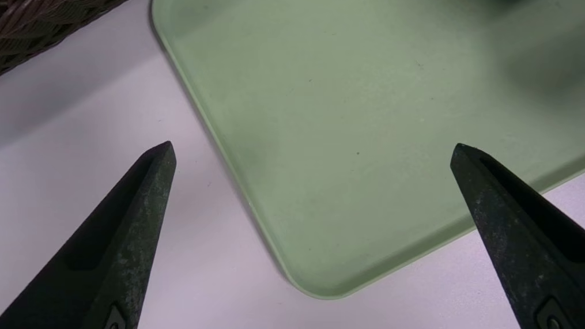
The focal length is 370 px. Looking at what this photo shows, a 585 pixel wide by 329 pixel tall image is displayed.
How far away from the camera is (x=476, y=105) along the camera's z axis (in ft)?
0.908

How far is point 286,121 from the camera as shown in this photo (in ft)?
0.911

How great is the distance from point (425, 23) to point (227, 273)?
238 mm

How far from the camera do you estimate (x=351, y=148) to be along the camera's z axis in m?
0.277

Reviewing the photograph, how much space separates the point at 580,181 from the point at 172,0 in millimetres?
333

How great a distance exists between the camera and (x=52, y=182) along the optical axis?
0.917 ft

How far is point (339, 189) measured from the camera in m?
0.277

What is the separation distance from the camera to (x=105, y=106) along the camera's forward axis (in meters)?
0.280

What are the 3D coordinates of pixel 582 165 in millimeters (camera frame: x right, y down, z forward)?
(213, 0, 275)

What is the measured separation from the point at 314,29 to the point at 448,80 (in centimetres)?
10.6

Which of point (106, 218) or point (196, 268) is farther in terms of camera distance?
point (196, 268)

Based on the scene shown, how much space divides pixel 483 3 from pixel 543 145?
11.4cm

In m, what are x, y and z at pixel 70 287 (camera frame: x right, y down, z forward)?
(-0.042, 0.023, 0.068)

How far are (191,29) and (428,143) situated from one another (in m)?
0.197

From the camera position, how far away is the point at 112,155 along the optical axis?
0.917 feet

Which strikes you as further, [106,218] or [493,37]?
[493,37]

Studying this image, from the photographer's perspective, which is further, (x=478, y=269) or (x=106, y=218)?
(x=478, y=269)

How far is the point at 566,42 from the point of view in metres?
0.277

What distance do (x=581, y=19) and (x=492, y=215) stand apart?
267 mm

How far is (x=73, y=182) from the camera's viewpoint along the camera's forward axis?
0.279 metres

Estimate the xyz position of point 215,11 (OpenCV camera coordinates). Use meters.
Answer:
(-0.058, -0.115, 0.279)
